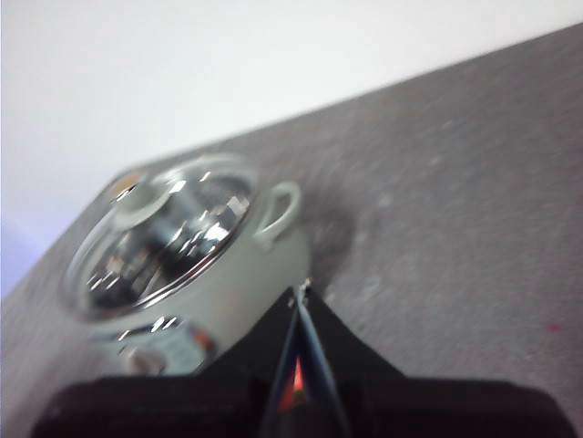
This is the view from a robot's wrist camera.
[INFO] sideways offset of the pot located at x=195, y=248 from fingertips: 0.136 m left
[INFO] distance from fingertips to the lid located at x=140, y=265: 0.432 m
[INFO] forward gap from the fingertips along the approach axis to the pot: 0.377 m
